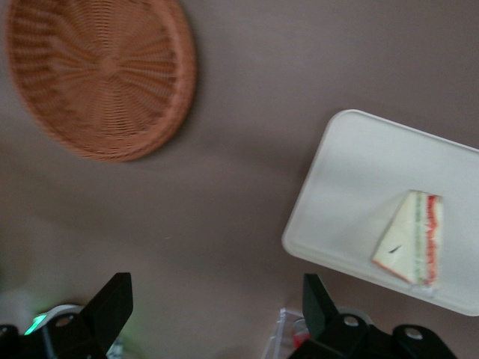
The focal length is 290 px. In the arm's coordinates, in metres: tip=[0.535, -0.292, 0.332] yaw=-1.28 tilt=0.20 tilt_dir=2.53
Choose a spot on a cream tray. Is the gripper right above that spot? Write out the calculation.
Cream tray: at (352, 187)
Where the gripper would land: (264, 157)
Offset right in the picture ≈ 0.142 m
Offset up in the picture ≈ -0.046 m
Picture right, in the arm's axes = (cos(yaw), sin(yaw)) = (cos(-1.28), sin(-1.28)) = (0.287, -0.958)
Picture up, in the arm's axes = (-sin(yaw), cos(yaw)) = (0.958, 0.287)
Move = offset right · picture right + offset up · picture up = 0.142 · (0.287, -0.958) + (-0.046) · (0.958, 0.287) = (-0.003, -0.149) m
Target = tip + move = (0.535, -0.292) + (-0.003, -0.149) = (0.532, -0.441) m
Length of the move = √((-0.003)² + (-0.149)²) = 0.149 m
Lined up (within 0.02 m)? 0.149 ≥ 0.02, so no
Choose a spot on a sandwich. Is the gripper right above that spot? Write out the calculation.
Sandwich: at (413, 238)
Where the gripper would land: (264, 157)
Offset right in the picture ≈ 0.249 m
Offset up in the picture ≈ -0.132 m
Picture right, in the arm's axes = (cos(yaw), sin(yaw)) = (cos(-1.28), sin(-1.28)) = (0.287, -0.958)
Picture up, in the arm's axes = (-sin(yaw), cos(yaw)) = (0.958, 0.287)
Move = offset right · picture right + offset up · picture up = 0.249 · (0.287, -0.958) + (-0.132) · (0.958, 0.287) = (-0.055, -0.276) m
Target = tip + move = (0.535, -0.292) + (-0.055, -0.276) = (0.480, -0.568) m
Length of the move = √((-0.055)² + (-0.276)²) = 0.281 m
Lined up (within 0.02 m)? 0.281 ≥ 0.02, so no
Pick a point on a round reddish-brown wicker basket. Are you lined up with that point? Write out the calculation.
Round reddish-brown wicker basket: at (101, 75)
Where the gripper would land: (264, 157)
Offset right in the picture ≈ -0.262 m
Offset up in the picture ≈ 0.133 m
Picture right, in the arm's axes = (cos(yaw), sin(yaw)) = (cos(-1.28), sin(-1.28)) = (0.287, -0.958)
Picture up, in the arm's axes = (-sin(yaw), cos(yaw)) = (0.958, 0.287)
Move = offset right · picture right + offset up · picture up = -0.262 · (0.287, -0.958) + 0.133 · (0.958, 0.287) = (0.052, 0.289) m
Target = tip + move = (0.535, -0.292) + (0.052, 0.289) = (0.587, -0.003) m
Length of the move = √(0.052² + 0.289²) = 0.294 m
Lined up (within 0.02 m)? 0.294 ≥ 0.02, so no
